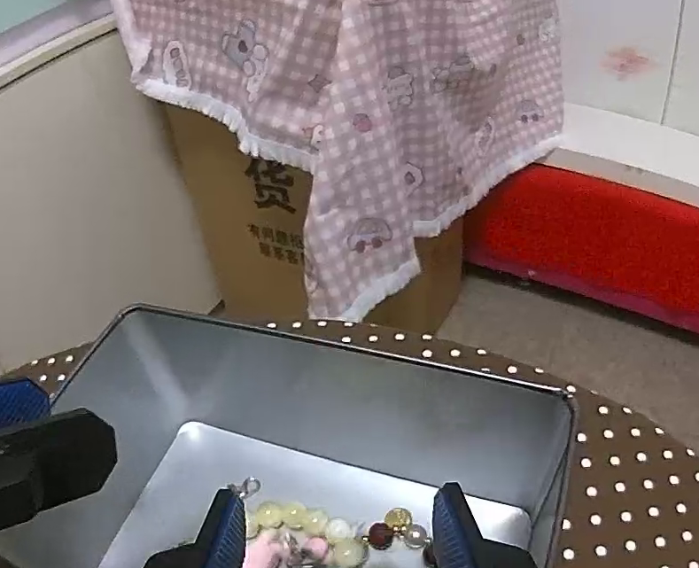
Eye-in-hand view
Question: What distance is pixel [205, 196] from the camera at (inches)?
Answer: 41.3 in

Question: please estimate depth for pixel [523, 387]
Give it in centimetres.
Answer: 13.2 cm

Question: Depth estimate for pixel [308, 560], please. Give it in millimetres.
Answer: 160 mm

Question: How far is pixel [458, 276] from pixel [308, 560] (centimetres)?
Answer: 116.2 cm

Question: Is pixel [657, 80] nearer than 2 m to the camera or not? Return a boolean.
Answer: true

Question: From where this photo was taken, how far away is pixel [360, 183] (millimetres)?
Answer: 711 mm

